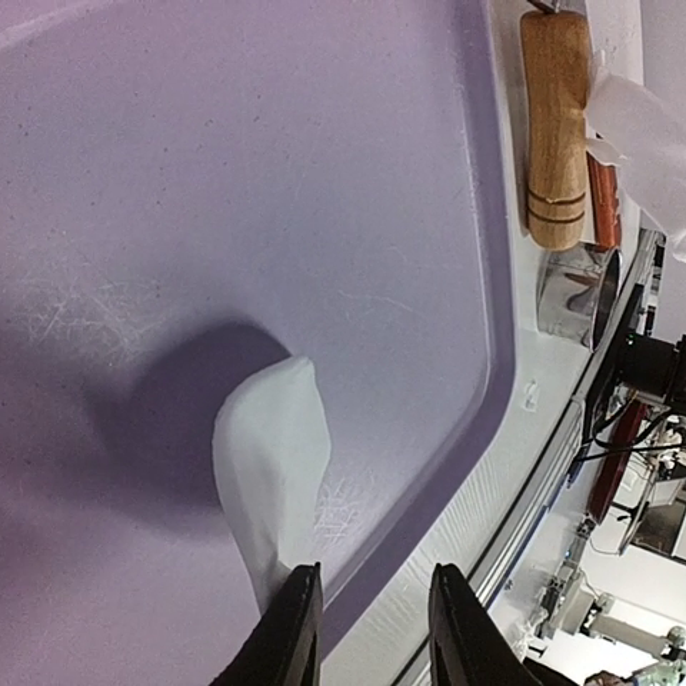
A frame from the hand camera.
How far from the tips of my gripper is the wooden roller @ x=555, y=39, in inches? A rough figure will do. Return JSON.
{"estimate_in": 8}
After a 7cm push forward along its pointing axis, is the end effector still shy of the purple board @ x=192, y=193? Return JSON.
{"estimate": false}
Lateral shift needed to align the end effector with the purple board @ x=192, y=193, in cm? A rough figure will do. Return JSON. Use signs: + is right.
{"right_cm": -4}
